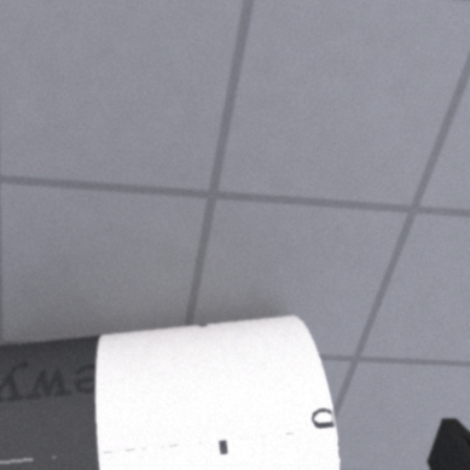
left-right and up-down from the gripper's centerline to the battery at (x=149, y=401) (cm; use signs: + is right and down): -0.1, -0.8
left-right and up-down from the gripper's centerline to point (x=56, y=56) (cm; use signs: + is right and down): -1.5, -5.7
point (x=56, y=56) forward distance from tips along the gripper's pointing direction (cm): 2.4
